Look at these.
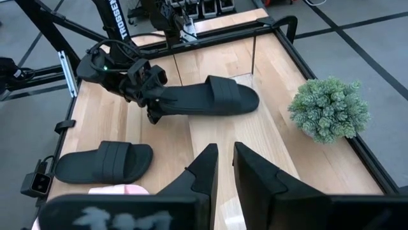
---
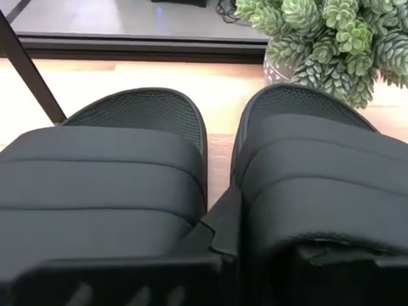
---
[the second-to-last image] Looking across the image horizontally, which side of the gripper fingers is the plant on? right
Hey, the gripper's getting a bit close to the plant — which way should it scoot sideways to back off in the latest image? left
